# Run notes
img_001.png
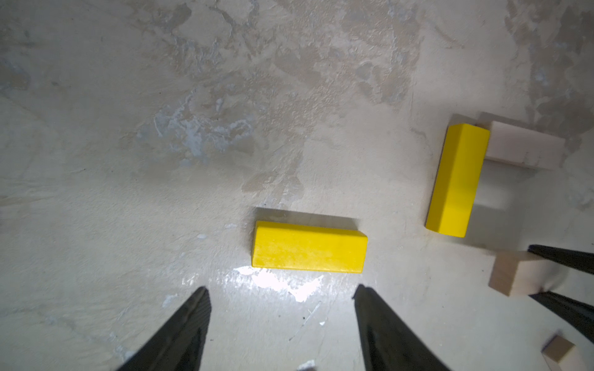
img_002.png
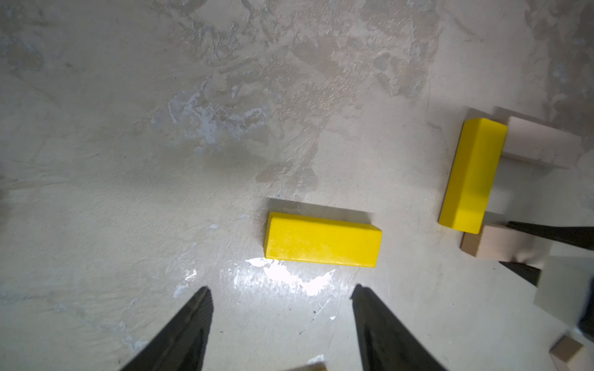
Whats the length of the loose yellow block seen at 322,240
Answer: 3.6in
